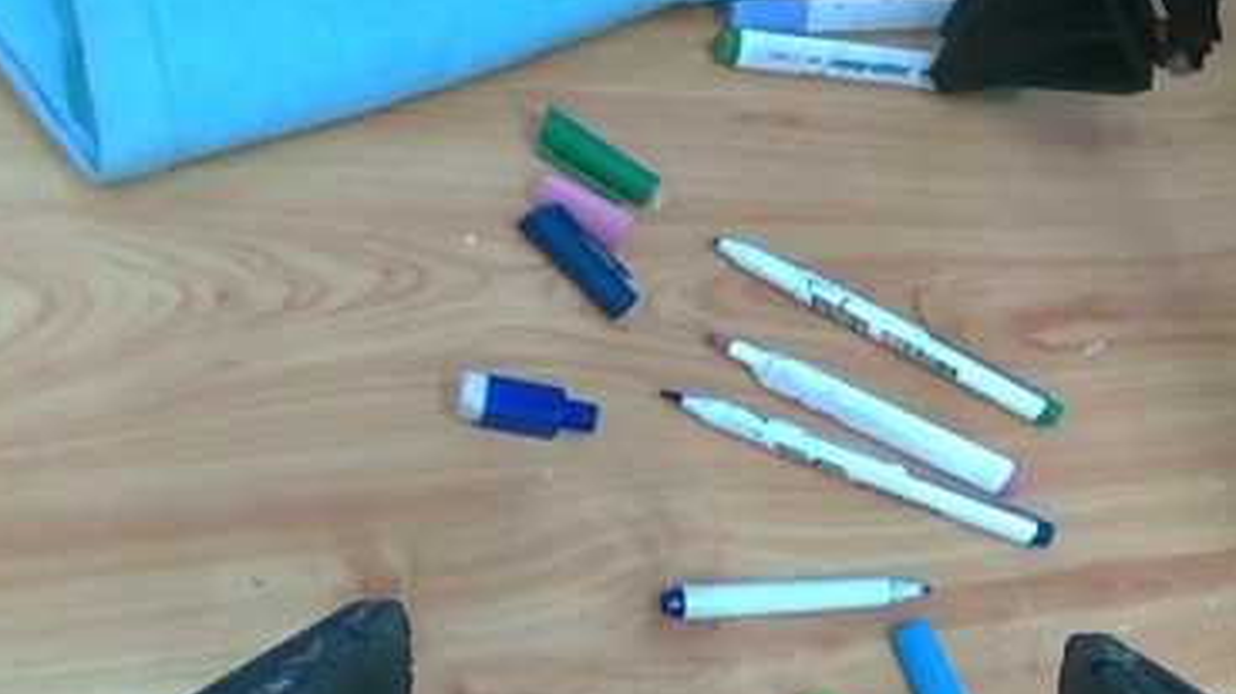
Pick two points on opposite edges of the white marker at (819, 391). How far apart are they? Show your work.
Physical span ≈ 11.2 cm
Opposite edges: (708, 338), (1018, 486)
Span in the image = √((1018 − 708)² + (486 − 338)²) = 344 px
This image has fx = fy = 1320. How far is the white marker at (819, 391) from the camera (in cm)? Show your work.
Depth = focal length × physical span / span in the image = 1320 × 11.2 / 344 = 43.0 cm
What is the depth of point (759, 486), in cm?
40.5
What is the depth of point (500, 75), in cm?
42.3
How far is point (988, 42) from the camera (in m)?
0.44
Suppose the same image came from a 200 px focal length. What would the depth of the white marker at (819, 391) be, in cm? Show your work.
Depth = focal length × physical span / span in the image = 200 × 11.2 / 344 = 6.5 cm
